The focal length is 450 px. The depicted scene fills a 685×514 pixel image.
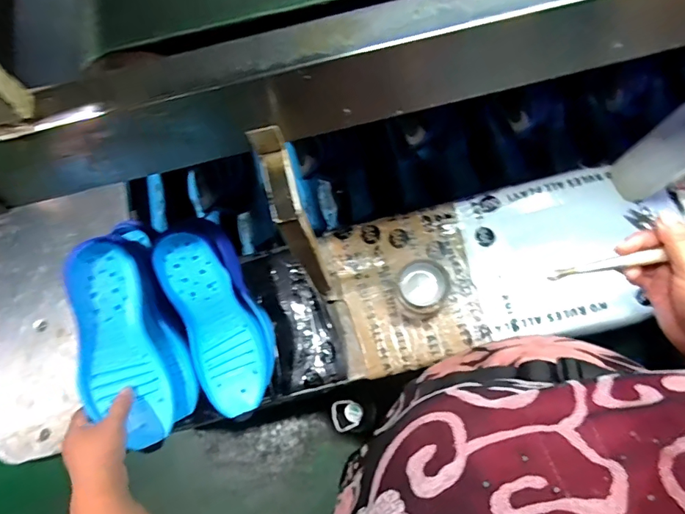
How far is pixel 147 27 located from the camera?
366 millimetres

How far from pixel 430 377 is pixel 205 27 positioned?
373 millimetres

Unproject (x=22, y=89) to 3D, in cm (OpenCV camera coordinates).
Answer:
(-23.6, -12.4, 33.2)

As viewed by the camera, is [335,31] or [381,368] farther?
[381,368]

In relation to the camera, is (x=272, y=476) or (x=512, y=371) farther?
(x=272, y=476)

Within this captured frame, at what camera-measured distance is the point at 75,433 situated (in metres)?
0.522

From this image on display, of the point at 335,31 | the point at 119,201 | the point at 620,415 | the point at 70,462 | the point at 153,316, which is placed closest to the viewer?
the point at 620,415

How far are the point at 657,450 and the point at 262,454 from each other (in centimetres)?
128.2

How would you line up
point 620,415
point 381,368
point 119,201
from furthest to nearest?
point 119,201 → point 381,368 → point 620,415

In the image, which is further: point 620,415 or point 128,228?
point 128,228

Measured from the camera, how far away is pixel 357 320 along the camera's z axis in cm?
71.3

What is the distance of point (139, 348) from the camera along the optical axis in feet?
1.941

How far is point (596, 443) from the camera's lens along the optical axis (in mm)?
229

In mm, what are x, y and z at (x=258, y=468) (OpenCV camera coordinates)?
(-246, 623, 1323)

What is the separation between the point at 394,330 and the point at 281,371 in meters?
0.185

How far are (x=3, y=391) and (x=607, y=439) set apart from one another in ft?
2.735

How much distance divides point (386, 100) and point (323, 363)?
41.2 cm

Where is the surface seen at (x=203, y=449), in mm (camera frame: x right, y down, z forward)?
(-413, 568, 1331)

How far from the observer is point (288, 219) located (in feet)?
1.338

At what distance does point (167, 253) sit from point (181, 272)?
0.031 metres

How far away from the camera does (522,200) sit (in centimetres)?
75.5

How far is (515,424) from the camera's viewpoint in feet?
0.811

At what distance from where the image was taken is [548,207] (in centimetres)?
75.1
